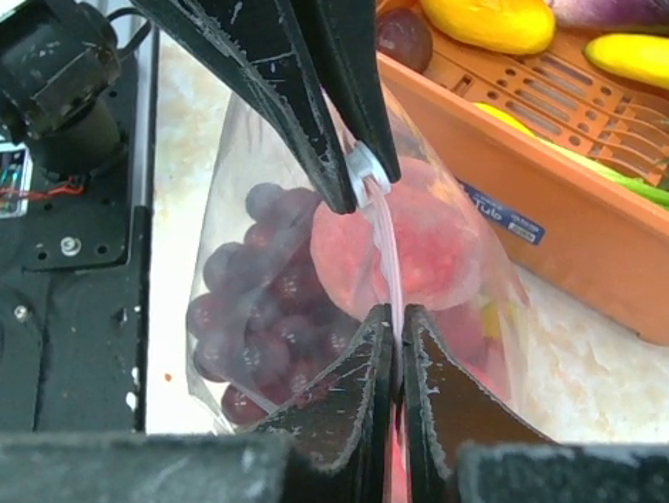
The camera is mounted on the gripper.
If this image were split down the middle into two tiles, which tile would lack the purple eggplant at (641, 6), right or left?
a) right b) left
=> b)
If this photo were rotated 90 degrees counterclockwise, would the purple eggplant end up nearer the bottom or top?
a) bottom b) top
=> b)
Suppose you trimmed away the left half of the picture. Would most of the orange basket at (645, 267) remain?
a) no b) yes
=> b)
